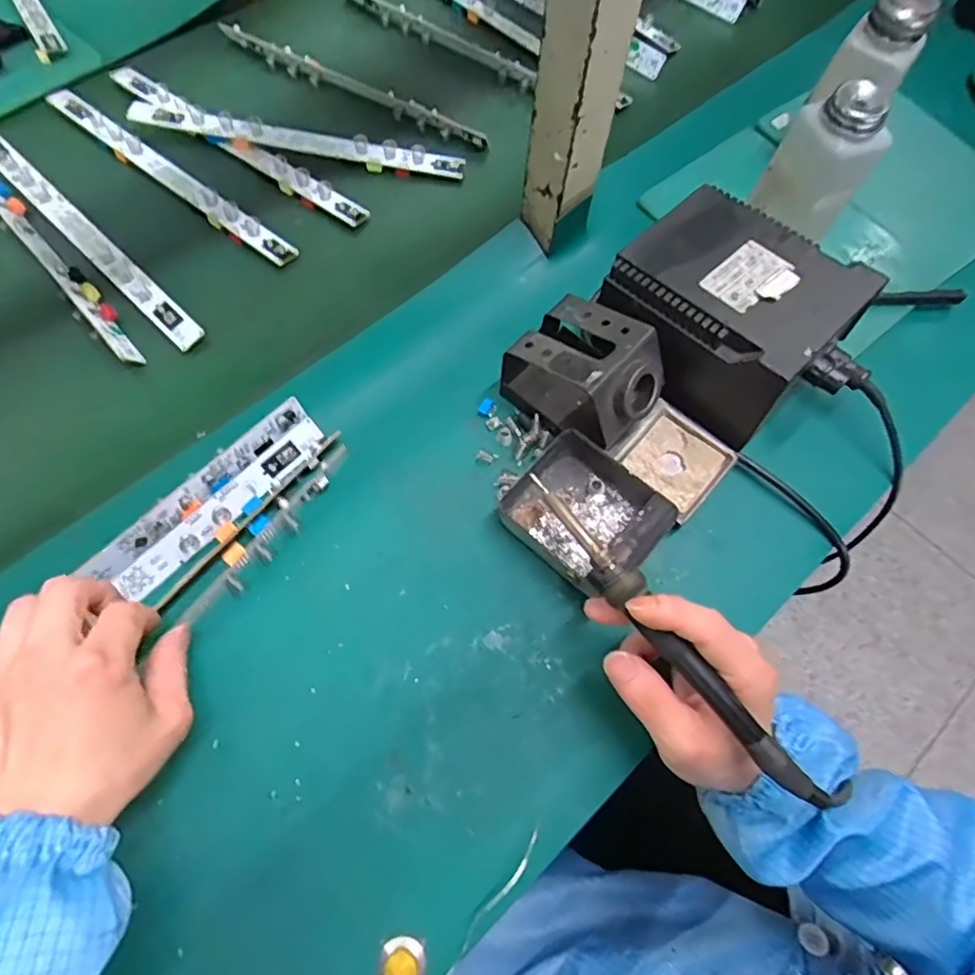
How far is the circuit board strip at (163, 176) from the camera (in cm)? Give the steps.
Edge pixels: (50, 94), (291, 262)
Physical size ~ 25.0 cm
Apparent size = sqrt((291 - 50)**2 + (262 - 94)**2) = 294 px
Focal length ~ 590 px
Depth = focal length * physical size / apparent size = 590 * 25.0 / 294 = 50.2 cm
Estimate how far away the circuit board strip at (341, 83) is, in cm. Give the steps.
Edge pixels: (224, 35), (487, 144)
Physical size ~ 26.8 cm
Apparent size = sqrt((487 - 224)**2 + (144 - 35)**2) = 285 px
Depth = focal length * physical size / apparent size = 590 * 26.8 / 285 = 55.5 cm
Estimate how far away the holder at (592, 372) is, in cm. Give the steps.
Edge pixels: (514, 343), (655, 403)
Physical size ~ 10.5 cm
Apparent size = sqrt((655 - 514)**2 + (403 - 343)**2) = 153 px
Depth = focal length * physical size / apparent size = 590 * 10.5 / 153 = 40.5 cm
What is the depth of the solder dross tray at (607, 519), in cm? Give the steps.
Edge pixels: (531, 465), (644, 561)
Physical size ~ 9.6 cm
Apparent size = sqrt((644 - 531)**2 + (561 - 465)**2) = 148 px
Depth = focal length * physical size / apparent size = 590 * 9.6 / 148 = 38.3 cm
